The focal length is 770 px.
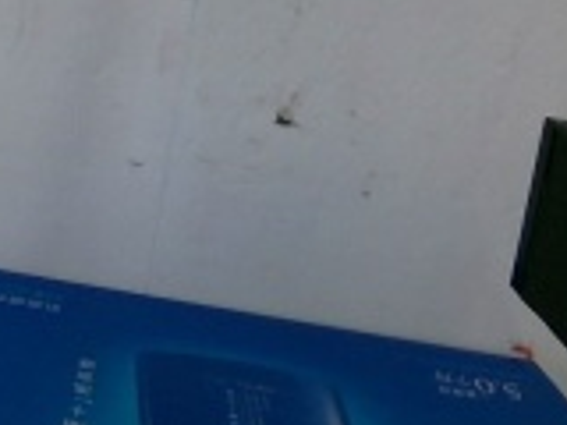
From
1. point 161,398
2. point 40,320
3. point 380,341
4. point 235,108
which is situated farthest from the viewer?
point 380,341

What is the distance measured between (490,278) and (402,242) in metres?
0.04

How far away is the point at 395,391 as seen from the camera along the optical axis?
0.28 meters

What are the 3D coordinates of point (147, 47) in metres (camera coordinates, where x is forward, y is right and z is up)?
(0.272, -0.049, 0.059)

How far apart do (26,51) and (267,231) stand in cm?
11.4

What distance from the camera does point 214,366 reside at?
0.861 feet

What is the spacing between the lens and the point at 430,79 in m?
0.29

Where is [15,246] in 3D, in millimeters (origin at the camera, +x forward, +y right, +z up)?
(289, -104, -14)

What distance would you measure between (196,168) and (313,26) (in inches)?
2.63

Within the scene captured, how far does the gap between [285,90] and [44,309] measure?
0.12 m

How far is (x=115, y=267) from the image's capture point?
0.30 m

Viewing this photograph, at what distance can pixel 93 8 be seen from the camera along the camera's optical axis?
0.27m

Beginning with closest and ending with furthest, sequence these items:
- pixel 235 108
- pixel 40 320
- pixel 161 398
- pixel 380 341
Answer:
1. pixel 161 398
2. pixel 40 320
3. pixel 235 108
4. pixel 380 341

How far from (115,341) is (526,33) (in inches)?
7.10

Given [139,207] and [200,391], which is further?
[139,207]

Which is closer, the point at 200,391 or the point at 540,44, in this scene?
the point at 200,391

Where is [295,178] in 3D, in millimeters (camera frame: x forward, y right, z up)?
(296, 3, 13)

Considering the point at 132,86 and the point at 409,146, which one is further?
the point at 409,146

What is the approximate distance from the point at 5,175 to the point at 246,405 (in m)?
0.12

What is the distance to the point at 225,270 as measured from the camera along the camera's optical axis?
0.998 ft

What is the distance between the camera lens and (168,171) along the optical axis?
28.8cm

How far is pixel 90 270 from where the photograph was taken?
296mm

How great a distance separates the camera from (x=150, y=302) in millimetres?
295
